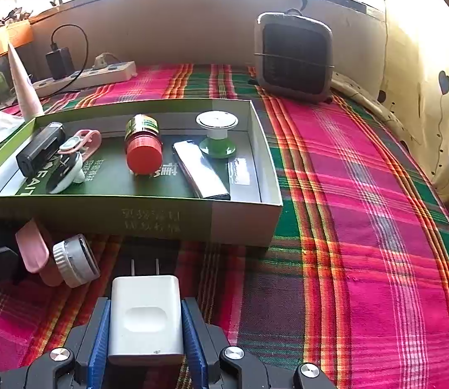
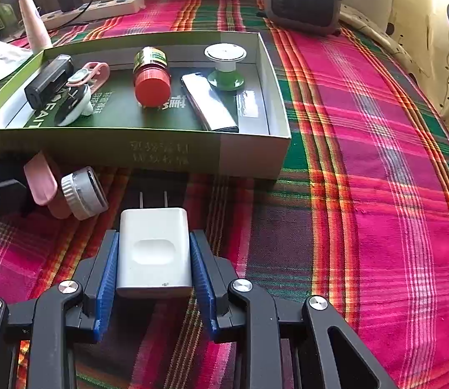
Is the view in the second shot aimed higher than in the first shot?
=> no
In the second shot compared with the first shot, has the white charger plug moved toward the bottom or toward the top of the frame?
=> toward the top
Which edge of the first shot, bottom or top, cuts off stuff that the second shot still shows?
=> bottom
